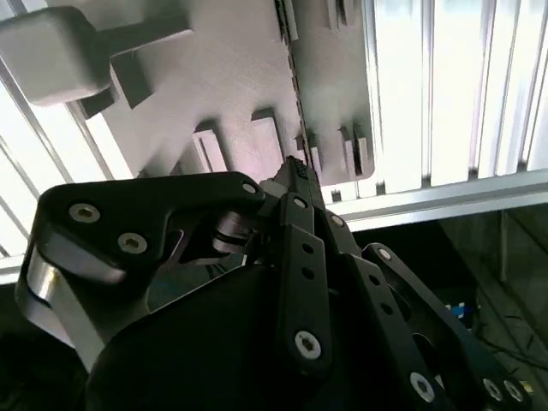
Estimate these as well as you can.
How big is the depth gap between the point at (112,62) and the point at (334,382)?
(A) 225 mm
(B) 60 mm
(C) 145 mm
(D) 93 mm
Answer: C
What's the depth of the point at (235,14) in this frame?
(A) 497 mm
(B) 1084 mm
(C) 228 mm
Answer: C
Would you say the point at (62,77) or the point at (335,204) is farther from the camera?
(A) the point at (335,204)
(B) the point at (62,77)
Answer: A
